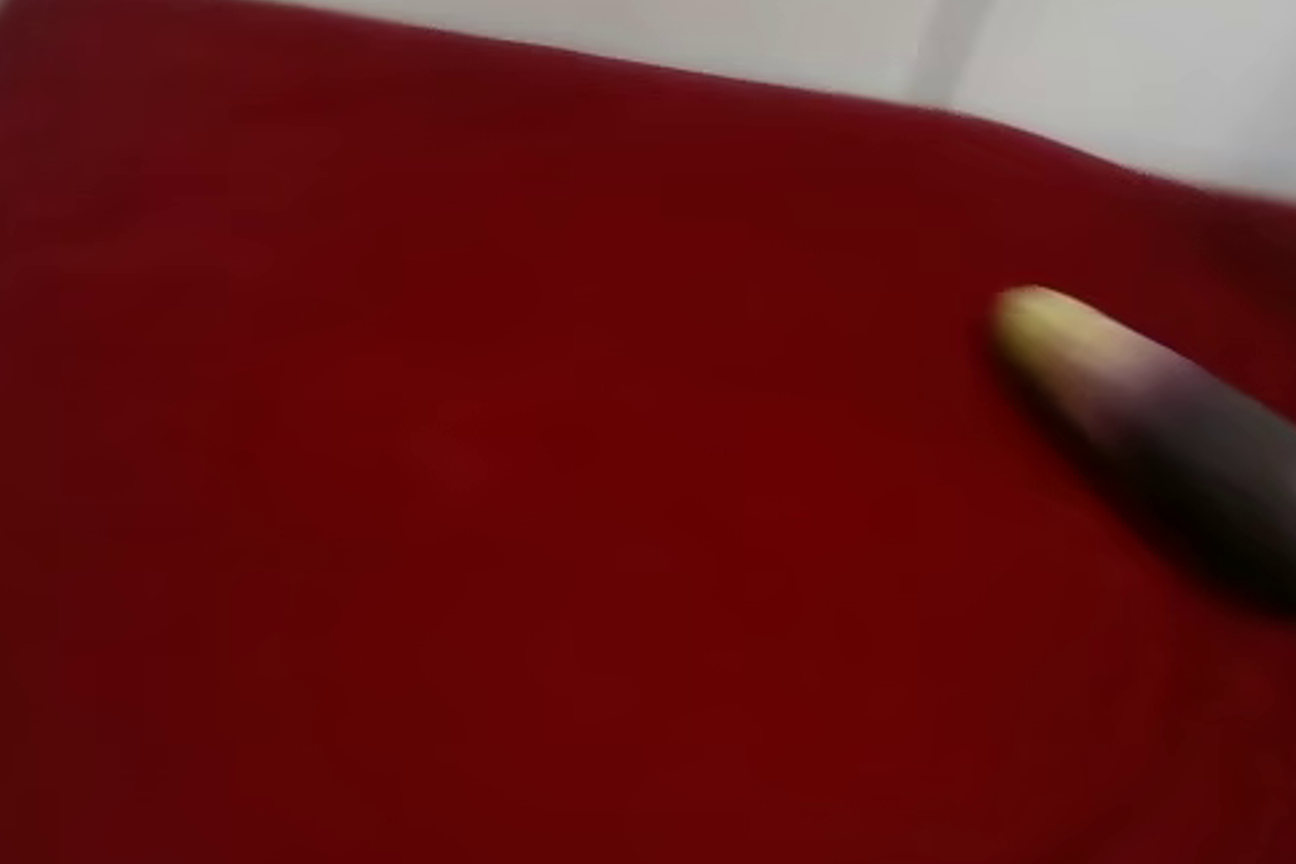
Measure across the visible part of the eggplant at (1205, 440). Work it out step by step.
Real size ≈ 5.0 cm
Endpoints: (1148, 526), (1238, 392)
Size in pixels = sqrt((1238 - 1148)^2 + (526 - 392)^2) = 161 px
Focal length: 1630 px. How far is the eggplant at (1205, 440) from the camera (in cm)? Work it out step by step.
Distance = focal length * real size / size in pixels = 1630 * 5.0 / 161 = 50.6 cm
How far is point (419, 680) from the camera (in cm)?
45.0
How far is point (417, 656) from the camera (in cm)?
45.5
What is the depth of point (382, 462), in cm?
49.9
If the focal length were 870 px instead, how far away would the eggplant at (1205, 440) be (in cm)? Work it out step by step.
Distance = focal length * real size / size in pixels = 870 * 5.0 / 161 = 27.0 cm
